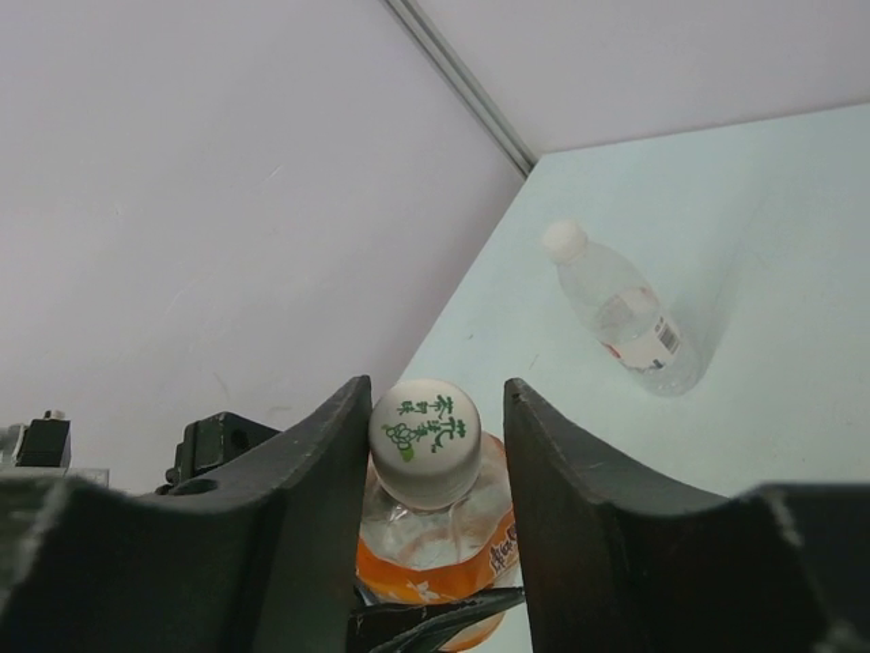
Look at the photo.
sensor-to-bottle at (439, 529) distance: 15.4 cm.
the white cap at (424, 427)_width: 2.7 cm.
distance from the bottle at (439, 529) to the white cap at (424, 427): 4.1 cm.
